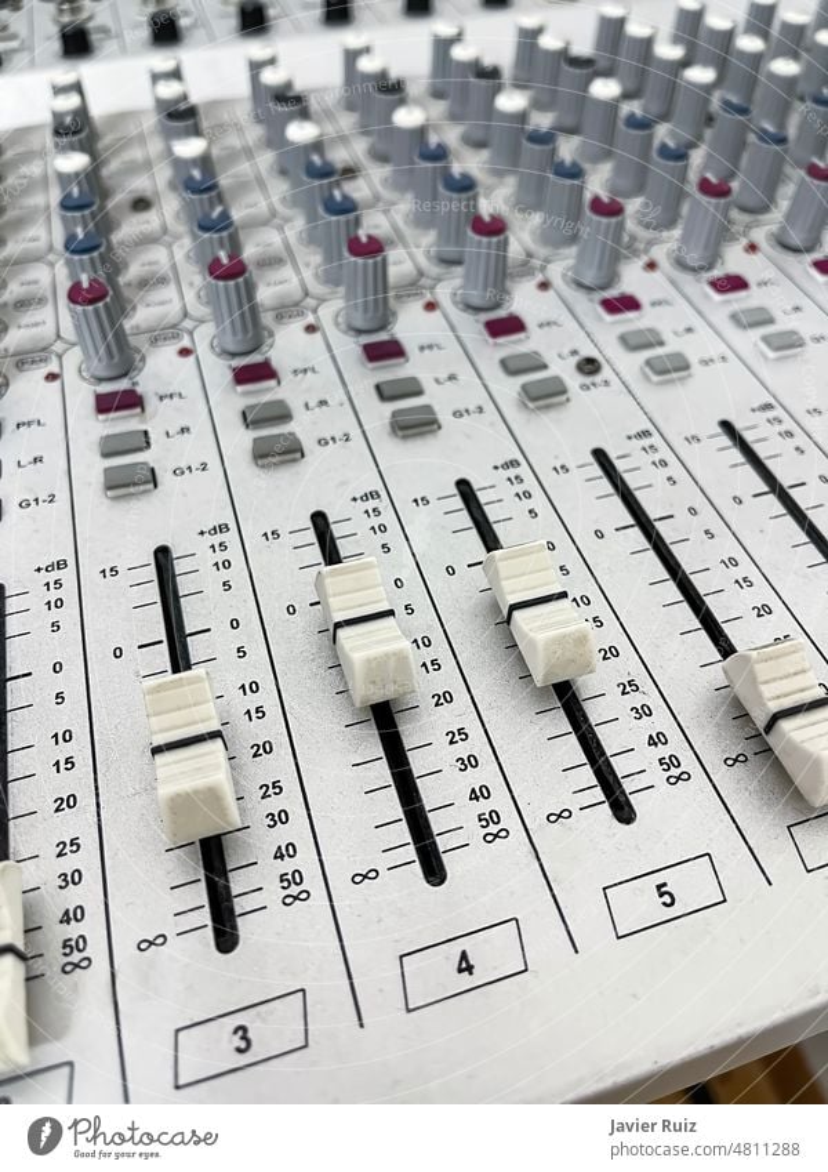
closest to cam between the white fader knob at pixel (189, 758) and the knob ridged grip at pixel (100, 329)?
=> white fader knob
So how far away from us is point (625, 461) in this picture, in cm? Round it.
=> 20
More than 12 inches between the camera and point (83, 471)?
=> no
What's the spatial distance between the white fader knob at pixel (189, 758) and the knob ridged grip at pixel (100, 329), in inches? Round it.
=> 4
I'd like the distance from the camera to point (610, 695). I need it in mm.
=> 166
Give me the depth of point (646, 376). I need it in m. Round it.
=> 0.21
